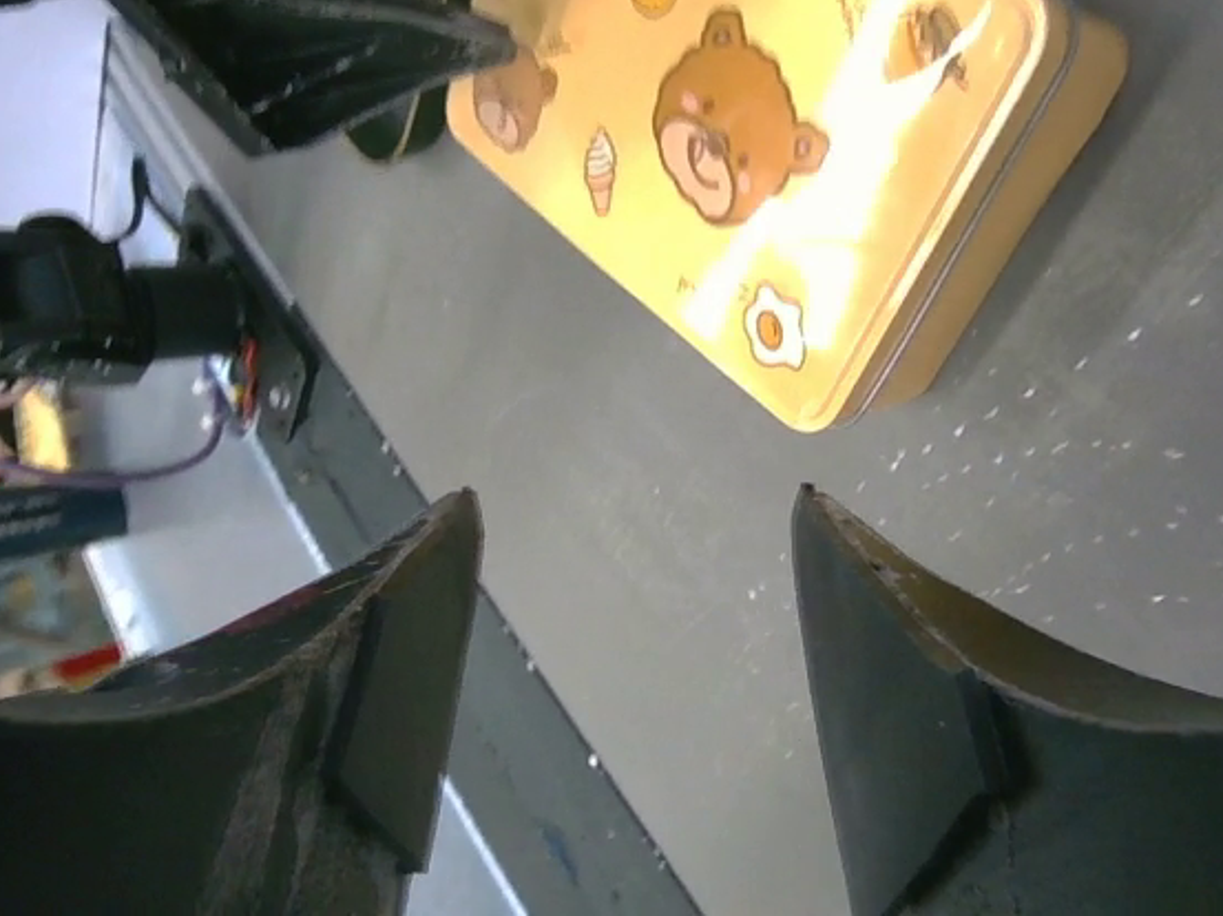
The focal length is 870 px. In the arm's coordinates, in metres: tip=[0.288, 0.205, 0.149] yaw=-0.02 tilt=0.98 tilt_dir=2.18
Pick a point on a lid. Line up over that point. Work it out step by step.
Lid: at (764, 80)
Going straight down, the gripper lands at: (955, 415)
Gap right in the image ≈ -0.030 m
Gap up in the image ≈ 0.088 m
Image right, in the arm's axes = (cos(yaw), sin(yaw)) = (cos(-0.02), sin(-0.02)) = (1.000, -0.020)
Image up, in the arm's axes = (-sin(yaw), cos(yaw)) = (0.020, 1.000)
Move = gap right × image right + gap up × image up = -0.030 × (1.000, -0.020) + 0.088 × (0.020, 1.000) = (-0.028, 0.089) m
New position = tip + move = (0.288, 0.205) + (-0.028, 0.089) = (0.260, 0.294) m
Distance to move = √((-0.028)² + 0.089²) = 0.093 m
Lined up before moving (within 0.02 m)? 0.093 ≥ 0.02, so no
